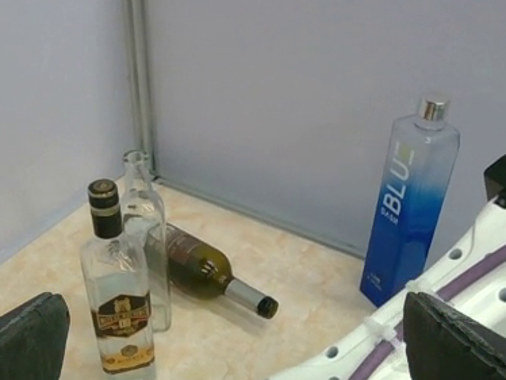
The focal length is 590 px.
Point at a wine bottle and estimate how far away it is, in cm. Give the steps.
Position in the image: (200, 276)
Opposite edges: (205, 298), (227, 258)
Size in the image = √((227 - 205)² + (298 - 258)²) = 46 px
Real size ≈ 6.1 cm
Distance from the camera = focal length · real size / size in the image = 590 · 6.1 / 46 = 78.2 cm
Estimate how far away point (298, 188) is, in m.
1.000
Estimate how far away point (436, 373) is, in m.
0.125
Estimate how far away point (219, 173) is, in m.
1.078
